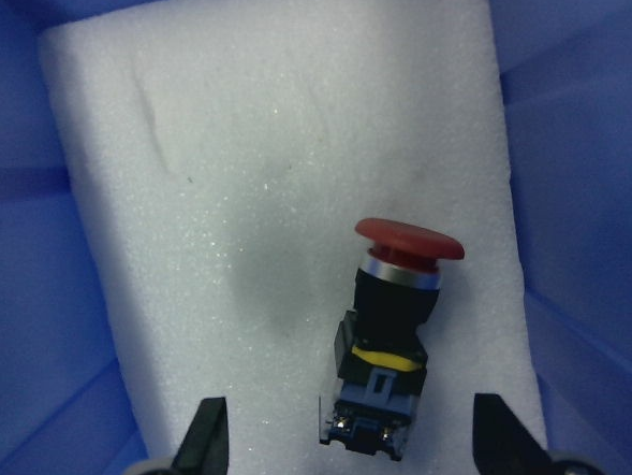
Query: From the camera's point of view, which is nearer: the spot at pixel 346,398 or the spot at pixel 229,306? Return JSON.
Result: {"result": "spot at pixel 346,398"}
Query: From the camera's point of view, which is nearer: the spot at pixel 623,55 or the spot at pixel 37,76? Return JSON.
Result: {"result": "spot at pixel 623,55"}
Query: From the camera's point of view, which is nearer: the spot at pixel 444,460 or the spot at pixel 52,305? Return JSON.
Result: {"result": "spot at pixel 52,305"}
Query: How far does the camera sit from the spot at pixel 158,31 (centimeters)? Return JSON.
Result: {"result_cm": 19.6}
